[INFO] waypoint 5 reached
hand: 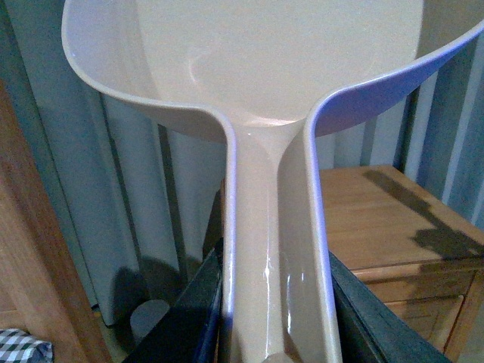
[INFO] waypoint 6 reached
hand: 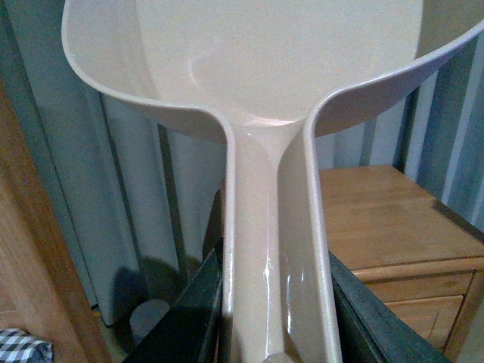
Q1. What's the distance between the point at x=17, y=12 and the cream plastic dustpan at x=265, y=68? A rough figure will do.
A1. 71 cm

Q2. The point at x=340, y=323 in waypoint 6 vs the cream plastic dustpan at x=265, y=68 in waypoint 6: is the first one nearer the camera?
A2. yes

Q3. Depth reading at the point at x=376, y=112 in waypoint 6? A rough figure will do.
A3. 12 cm

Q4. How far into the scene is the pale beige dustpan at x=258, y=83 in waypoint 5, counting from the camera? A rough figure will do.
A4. 18 cm

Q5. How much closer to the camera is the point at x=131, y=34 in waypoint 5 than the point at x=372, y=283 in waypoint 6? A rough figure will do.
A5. 32 cm

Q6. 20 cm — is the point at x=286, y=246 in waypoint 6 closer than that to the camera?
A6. yes

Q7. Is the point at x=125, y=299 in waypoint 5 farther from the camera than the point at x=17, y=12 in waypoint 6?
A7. yes

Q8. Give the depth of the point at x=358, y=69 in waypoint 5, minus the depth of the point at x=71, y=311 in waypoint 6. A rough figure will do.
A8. -27 cm

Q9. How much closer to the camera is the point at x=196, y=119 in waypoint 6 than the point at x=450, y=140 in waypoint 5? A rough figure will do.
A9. 69 cm

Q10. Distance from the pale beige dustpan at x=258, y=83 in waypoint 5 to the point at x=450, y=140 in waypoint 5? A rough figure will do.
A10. 83 cm

